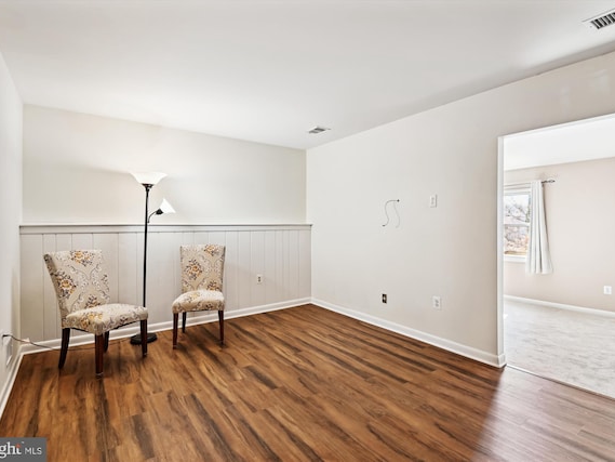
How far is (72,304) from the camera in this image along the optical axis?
111 inches

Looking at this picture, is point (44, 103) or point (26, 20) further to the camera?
point (44, 103)

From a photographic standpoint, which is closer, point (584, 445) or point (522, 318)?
point (584, 445)

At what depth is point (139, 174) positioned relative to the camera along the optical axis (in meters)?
3.32

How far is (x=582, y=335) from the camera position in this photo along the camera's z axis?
3640mm

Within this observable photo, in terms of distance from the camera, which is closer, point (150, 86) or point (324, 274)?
point (150, 86)

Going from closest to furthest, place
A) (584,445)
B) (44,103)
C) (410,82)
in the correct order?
1. (584,445)
2. (410,82)
3. (44,103)

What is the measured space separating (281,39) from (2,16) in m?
1.56

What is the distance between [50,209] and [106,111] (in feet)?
3.69

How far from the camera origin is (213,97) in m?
3.01

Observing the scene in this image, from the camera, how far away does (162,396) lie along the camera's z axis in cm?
235

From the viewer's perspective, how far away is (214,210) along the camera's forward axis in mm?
4284

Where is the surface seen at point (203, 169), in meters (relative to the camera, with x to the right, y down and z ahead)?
(-1.32, -0.79, 4.19)

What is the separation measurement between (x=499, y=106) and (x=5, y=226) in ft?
13.0

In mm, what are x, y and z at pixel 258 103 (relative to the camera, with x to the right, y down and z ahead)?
(-464, -1230, 3146)

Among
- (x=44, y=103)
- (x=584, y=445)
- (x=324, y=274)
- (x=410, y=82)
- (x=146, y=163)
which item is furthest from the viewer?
(x=324, y=274)

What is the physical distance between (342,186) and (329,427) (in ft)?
10.1

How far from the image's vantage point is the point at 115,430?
196 centimetres

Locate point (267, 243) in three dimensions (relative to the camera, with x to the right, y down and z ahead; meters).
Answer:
(-0.56, 0.18, 4.61)

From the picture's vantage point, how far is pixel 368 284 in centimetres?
405

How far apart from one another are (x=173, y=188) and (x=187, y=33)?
2.26m

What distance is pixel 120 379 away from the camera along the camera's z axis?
2.60 metres

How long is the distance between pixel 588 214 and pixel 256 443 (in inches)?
219
